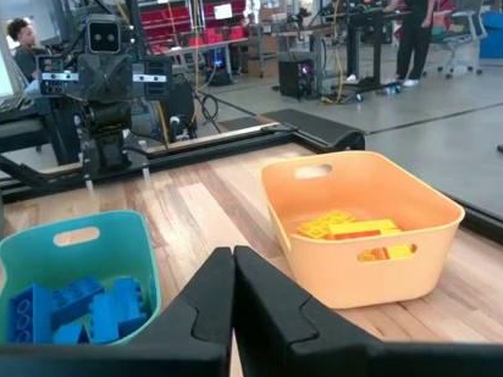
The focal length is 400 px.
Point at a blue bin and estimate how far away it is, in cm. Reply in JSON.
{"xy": [497, 20], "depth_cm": 480.3}
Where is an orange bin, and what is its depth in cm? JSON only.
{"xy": [351, 182], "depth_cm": 48.8}
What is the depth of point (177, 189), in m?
0.67
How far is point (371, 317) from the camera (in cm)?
33.3
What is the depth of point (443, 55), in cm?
507.5
